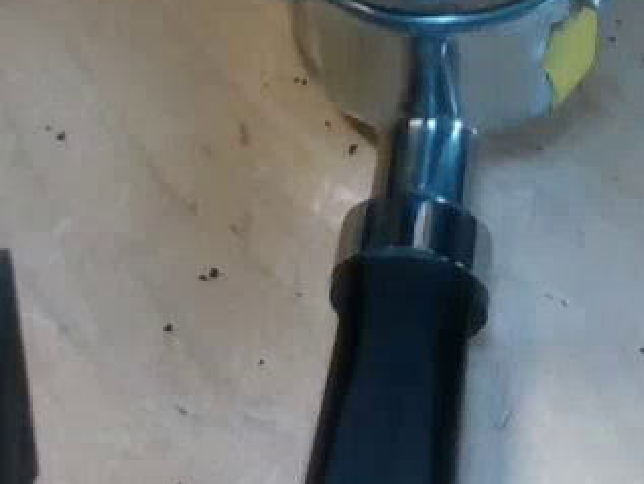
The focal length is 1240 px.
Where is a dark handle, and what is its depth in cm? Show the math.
Position in the image: (382, 470)
Edge pixels: (323, 400), (458, 419)
Span in the image = √((458 − 323)² + (419 − 400)²) = 136 px
Actual span ≈ 2.0 cm
Distance from the camera = focal length × actual span ÷ span in the image = 1240 × 2.0 ÷ 136 = 18.2 cm
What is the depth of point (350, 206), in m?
0.228
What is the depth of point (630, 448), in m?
0.202
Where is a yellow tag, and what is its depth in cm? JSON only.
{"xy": [571, 47], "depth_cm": 21.3}
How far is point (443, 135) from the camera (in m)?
0.210
